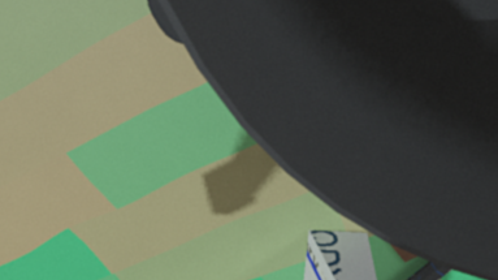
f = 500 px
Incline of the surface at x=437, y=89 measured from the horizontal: 74°
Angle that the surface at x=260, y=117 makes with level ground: 90°
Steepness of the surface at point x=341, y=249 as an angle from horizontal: 90°
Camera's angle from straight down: 31°
